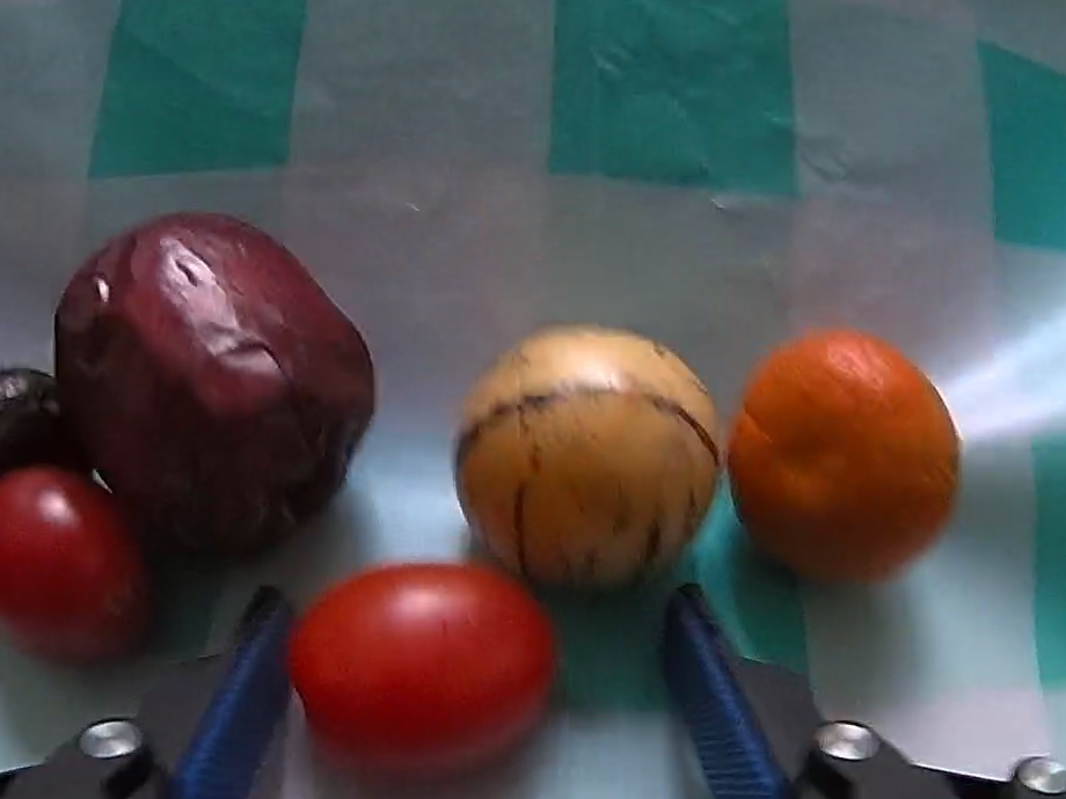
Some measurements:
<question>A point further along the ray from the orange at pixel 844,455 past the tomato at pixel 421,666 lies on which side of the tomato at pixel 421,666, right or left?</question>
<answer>Left.</answer>
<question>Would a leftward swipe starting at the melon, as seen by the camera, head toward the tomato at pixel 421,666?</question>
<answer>Yes.</answer>
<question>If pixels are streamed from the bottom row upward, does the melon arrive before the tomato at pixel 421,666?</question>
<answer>No.</answer>
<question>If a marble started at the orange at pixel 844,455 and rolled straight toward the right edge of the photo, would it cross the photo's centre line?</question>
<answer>No.</answer>
